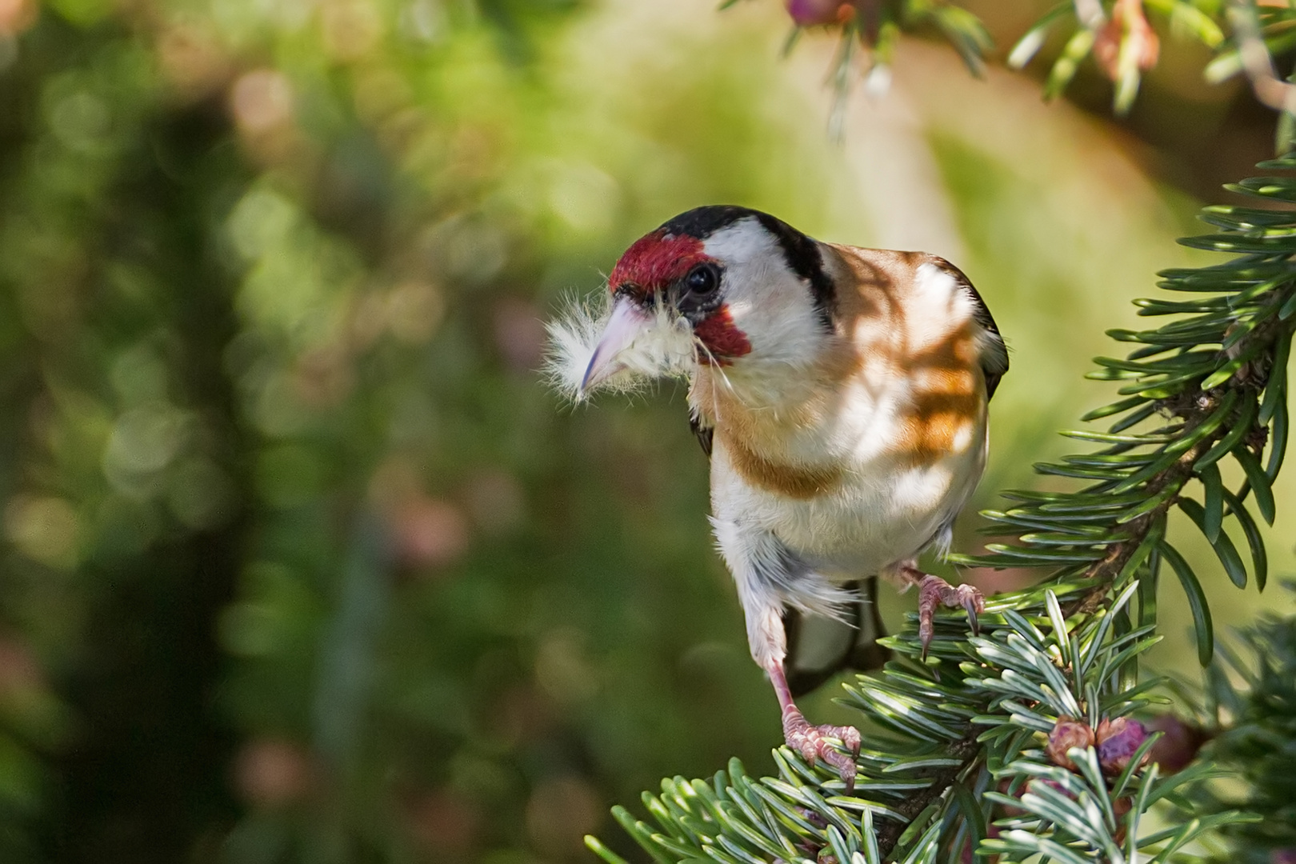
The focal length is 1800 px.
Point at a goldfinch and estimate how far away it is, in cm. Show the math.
Location: (809, 424)
Endpoints: (721, 206), (850, 786)
Span in pixels = sqrt((850 - 721)^2 + (786 - 206)^2) = 594 px
True span: about 9.3 cm
Depth = focal length * true span / span in pixels = 1800 * 9.3 / 594 = 28.2 cm
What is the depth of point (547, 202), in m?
0.322
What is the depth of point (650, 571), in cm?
34.2
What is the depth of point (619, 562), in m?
0.338
